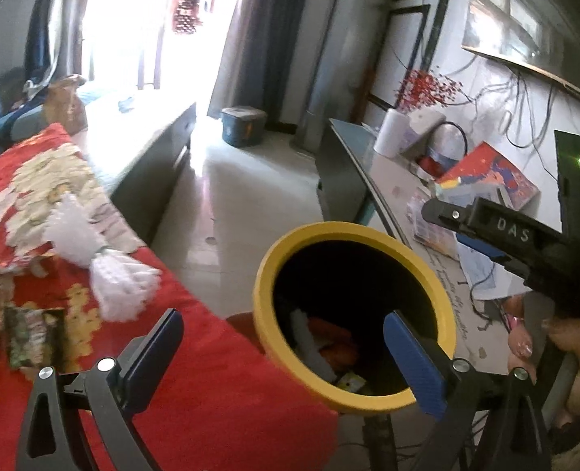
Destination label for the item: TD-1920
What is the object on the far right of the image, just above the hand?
It is a black handheld device labelled "GoPro".
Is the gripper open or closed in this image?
It is open.
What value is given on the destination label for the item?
TD-1920
What's the distance to the spot at pixel column 132, row 317 from the camera position?
From the viewpoint of this photo, the spot at pixel column 132, row 317 is 12.7 cm away.
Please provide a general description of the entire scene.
The photo shows an indoor room in which a bed or table covered with a red, patterned cloth stands on the left, with a crumpled white item and a small dark item resting on it. A round container with a few items inside stands near the centre, and a counter bearing various objects and cables runs along the right. Dark gripper fingers with blue tips extend into the foreground, and a bright opening is visible in the background.
